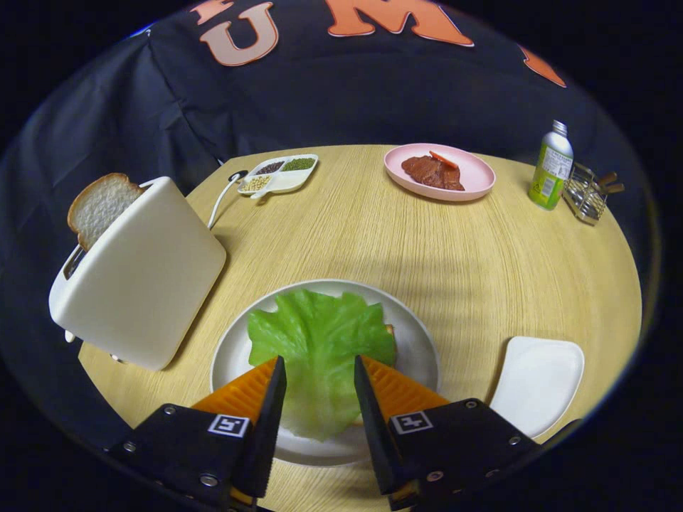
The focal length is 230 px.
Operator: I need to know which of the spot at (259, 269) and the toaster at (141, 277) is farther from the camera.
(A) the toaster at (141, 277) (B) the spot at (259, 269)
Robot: (B) the spot at (259, 269)
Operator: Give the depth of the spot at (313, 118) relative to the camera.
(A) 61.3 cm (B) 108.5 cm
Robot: (A) 61.3 cm
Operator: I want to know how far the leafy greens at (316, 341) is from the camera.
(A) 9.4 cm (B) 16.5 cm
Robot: (B) 16.5 cm
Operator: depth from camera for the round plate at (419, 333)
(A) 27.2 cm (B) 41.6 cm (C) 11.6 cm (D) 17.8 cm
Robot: (D) 17.8 cm
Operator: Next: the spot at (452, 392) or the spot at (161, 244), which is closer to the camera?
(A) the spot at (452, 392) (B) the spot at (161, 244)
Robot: (A) the spot at (452, 392)
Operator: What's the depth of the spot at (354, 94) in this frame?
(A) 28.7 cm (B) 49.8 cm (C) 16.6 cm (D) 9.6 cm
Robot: (B) 49.8 cm
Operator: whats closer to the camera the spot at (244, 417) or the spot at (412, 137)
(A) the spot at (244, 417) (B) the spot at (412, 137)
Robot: (A) the spot at (244, 417)
